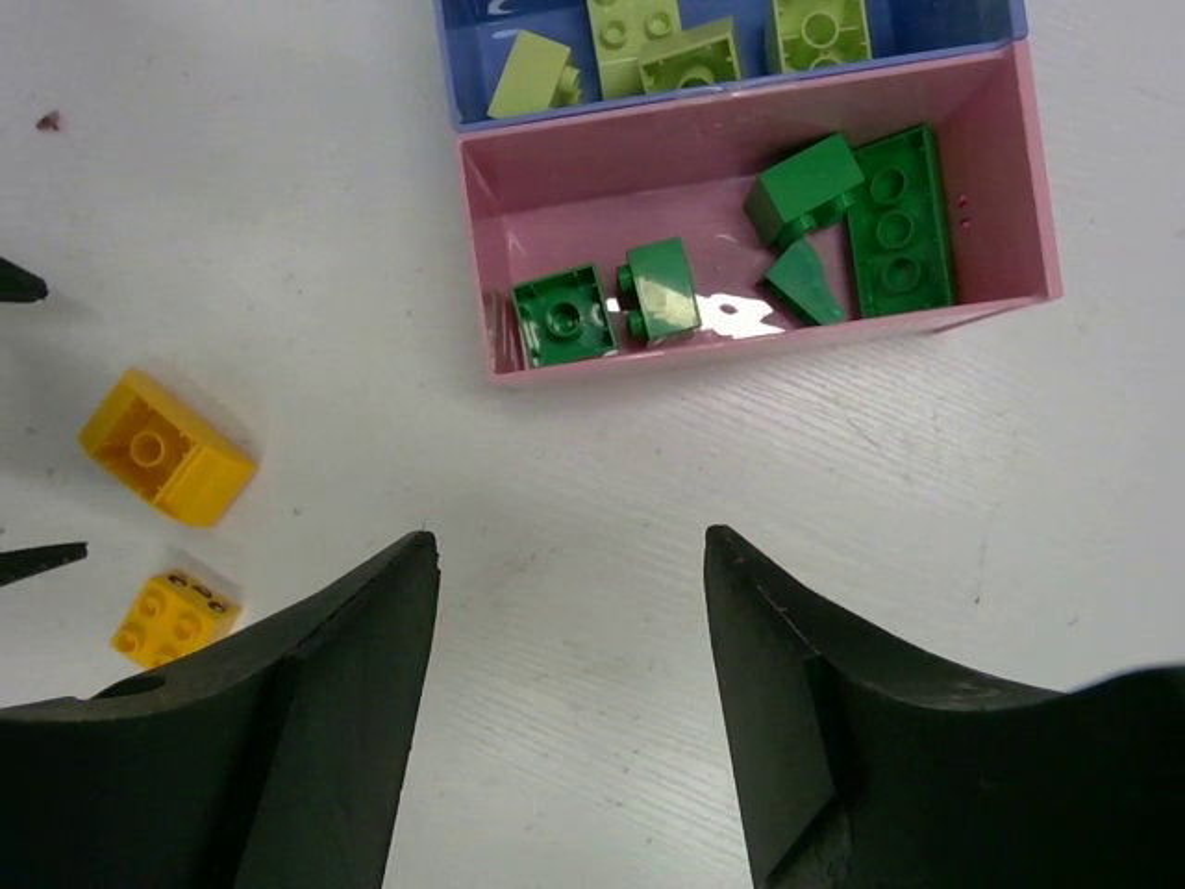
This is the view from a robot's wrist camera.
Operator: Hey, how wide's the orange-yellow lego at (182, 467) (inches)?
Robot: around 1.4 inches
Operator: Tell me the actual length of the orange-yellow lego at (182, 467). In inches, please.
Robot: around 2.4 inches
